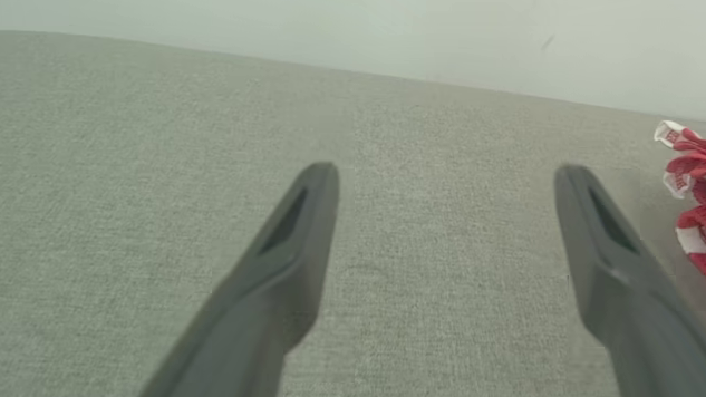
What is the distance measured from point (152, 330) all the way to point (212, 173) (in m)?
0.101

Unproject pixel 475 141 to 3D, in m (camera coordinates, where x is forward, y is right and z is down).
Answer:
(0.359, 0.085, -0.040)

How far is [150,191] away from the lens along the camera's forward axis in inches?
11.23

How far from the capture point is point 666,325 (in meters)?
0.067

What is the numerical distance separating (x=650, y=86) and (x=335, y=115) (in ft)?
1.569

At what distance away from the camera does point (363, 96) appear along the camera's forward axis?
401 millimetres

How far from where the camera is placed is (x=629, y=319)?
72 mm

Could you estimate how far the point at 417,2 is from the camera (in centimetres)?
58.7

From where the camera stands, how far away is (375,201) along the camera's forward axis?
0.292m

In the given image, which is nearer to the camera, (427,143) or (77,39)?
(427,143)

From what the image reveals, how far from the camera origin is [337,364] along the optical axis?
0.216 metres

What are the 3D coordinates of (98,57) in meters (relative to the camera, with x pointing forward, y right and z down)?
(0.414, -0.186, -0.105)

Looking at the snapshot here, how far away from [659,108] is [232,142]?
577mm

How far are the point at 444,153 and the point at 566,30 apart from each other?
0.364 meters

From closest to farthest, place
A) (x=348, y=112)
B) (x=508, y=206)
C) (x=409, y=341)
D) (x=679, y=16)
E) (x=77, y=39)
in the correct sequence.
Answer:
(x=409, y=341)
(x=508, y=206)
(x=348, y=112)
(x=77, y=39)
(x=679, y=16)

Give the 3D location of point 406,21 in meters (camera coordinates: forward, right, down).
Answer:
(0.600, 0.062, -0.203)

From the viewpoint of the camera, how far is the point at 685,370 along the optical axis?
0.205 ft

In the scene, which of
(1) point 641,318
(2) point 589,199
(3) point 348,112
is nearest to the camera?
(1) point 641,318

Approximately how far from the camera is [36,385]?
8.05 inches

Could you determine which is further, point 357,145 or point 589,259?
point 357,145

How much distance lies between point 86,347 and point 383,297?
0.116 m

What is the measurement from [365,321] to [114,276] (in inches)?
4.24
